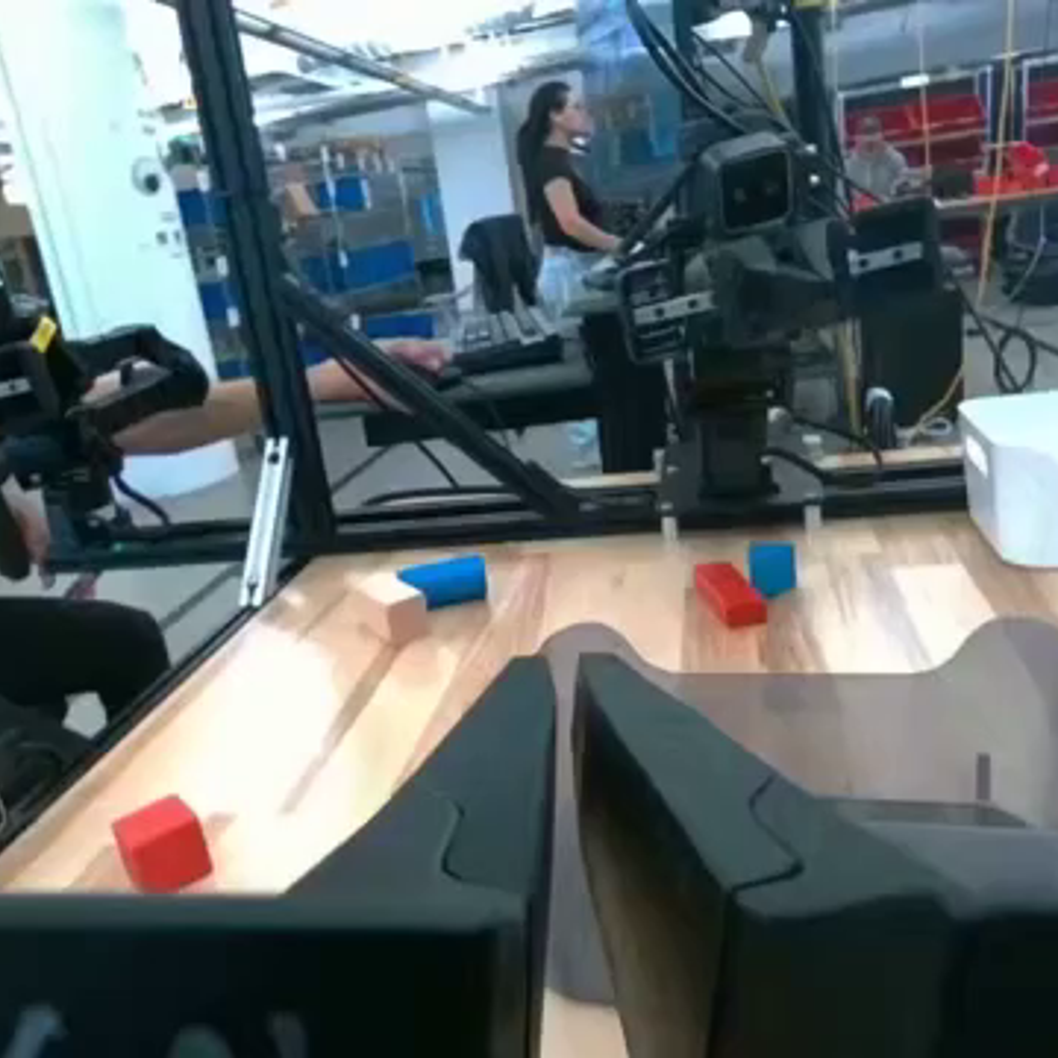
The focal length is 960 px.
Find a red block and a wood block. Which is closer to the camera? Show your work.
Red block: pixel (157, 833), depth ≈ 40.7 cm
Wood block: pixel (392, 603), depth ≈ 61.9 cm
Comparison: 40.7 < 61.9
Closer: red block
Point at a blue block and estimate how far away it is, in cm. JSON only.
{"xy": [451, 583], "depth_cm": 66.5}
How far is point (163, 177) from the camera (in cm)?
333.0
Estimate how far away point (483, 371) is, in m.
1.206
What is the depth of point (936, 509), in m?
0.708
